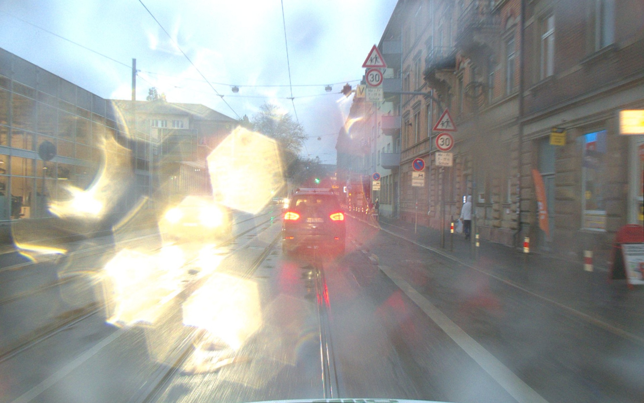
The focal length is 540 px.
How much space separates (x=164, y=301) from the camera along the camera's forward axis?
7845mm

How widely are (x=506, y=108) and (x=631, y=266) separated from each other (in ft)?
35.1

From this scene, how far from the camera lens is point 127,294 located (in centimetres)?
807

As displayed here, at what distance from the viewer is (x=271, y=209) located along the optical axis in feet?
48.1

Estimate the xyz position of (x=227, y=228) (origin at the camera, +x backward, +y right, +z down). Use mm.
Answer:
(-20317, -3758, 1080)

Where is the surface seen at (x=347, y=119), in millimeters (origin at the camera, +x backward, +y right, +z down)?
(-18115, 683, -2524)

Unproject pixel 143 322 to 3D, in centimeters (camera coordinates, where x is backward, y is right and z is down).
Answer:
(-658, -223, 143)

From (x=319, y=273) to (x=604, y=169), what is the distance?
736 cm

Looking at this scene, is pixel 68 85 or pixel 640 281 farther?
pixel 68 85

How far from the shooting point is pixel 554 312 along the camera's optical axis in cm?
832

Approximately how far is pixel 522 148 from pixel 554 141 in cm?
324

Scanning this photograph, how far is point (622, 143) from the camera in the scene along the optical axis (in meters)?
12.1

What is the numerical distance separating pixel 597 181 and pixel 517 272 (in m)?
3.82

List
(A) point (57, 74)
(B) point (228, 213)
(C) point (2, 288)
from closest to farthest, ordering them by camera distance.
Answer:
1. (C) point (2, 288)
2. (B) point (228, 213)
3. (A) point (57, 74)

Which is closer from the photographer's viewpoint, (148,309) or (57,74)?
(148,309)

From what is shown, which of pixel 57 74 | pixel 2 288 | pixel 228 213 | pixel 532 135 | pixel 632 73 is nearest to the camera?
pixel 2 288

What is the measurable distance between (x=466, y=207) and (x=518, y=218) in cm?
305

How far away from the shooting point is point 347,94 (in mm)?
17981

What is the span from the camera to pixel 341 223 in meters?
14.8

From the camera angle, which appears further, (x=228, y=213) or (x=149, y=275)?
(x=228, y=213)

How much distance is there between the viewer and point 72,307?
733 cm

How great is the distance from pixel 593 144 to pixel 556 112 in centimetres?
174

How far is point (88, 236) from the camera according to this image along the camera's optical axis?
751 inches
